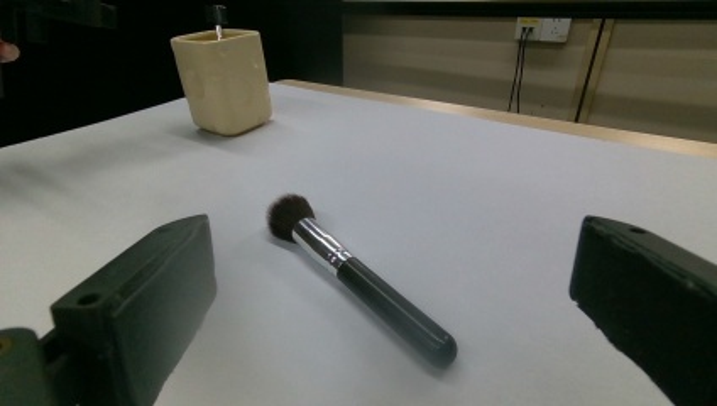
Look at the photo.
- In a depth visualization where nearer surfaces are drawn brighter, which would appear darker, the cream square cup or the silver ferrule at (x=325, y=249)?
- the cream square cup
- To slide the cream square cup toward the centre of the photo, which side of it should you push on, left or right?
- left
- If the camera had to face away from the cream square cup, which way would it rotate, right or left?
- right
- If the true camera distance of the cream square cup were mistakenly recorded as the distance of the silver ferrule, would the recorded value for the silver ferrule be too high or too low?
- too high
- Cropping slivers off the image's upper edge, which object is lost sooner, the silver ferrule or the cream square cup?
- the cream square cup
